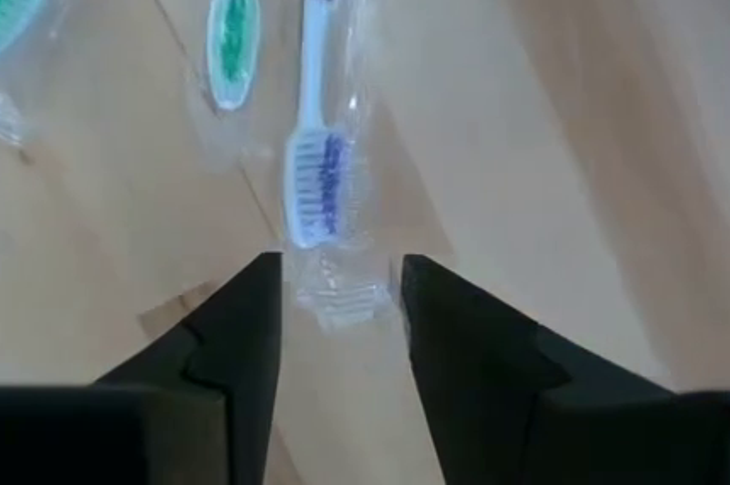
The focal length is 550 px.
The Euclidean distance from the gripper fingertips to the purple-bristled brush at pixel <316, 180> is 39 mm.
